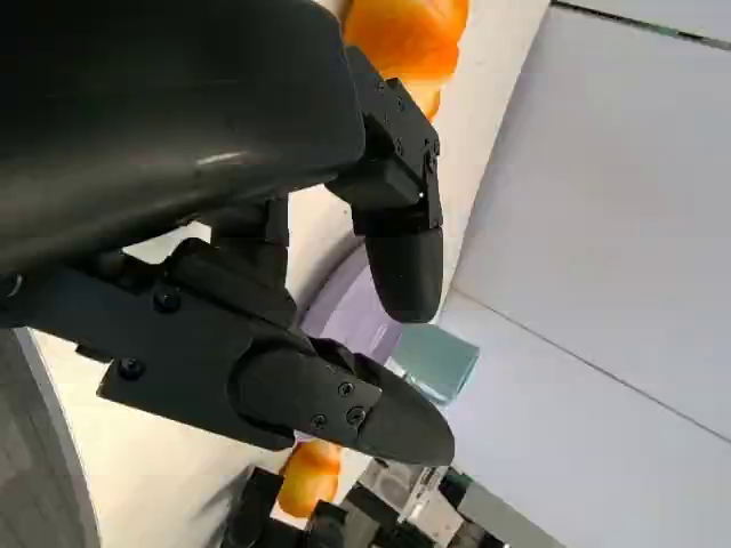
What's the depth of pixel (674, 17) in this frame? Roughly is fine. 0.44 meters.
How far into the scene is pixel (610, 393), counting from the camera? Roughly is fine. 0.63 meters.
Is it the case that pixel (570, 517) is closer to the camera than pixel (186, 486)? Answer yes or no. No.
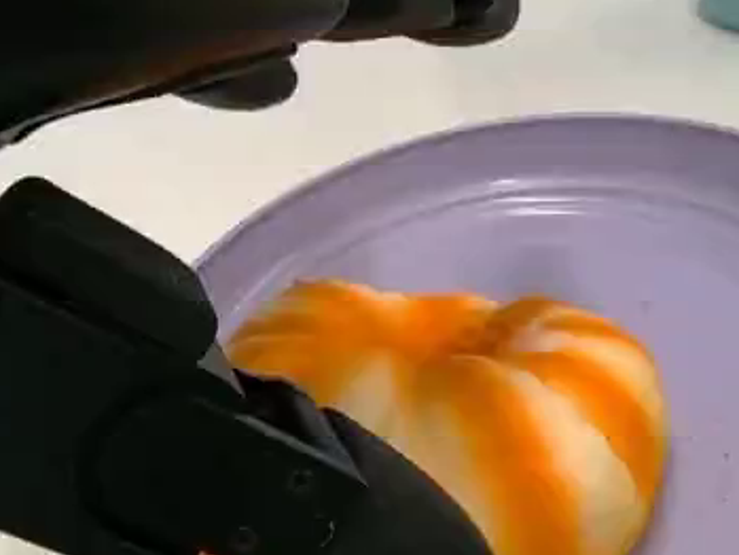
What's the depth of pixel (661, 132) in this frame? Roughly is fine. 0.25 meters.
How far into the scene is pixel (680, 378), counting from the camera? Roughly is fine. 0.20 meters.
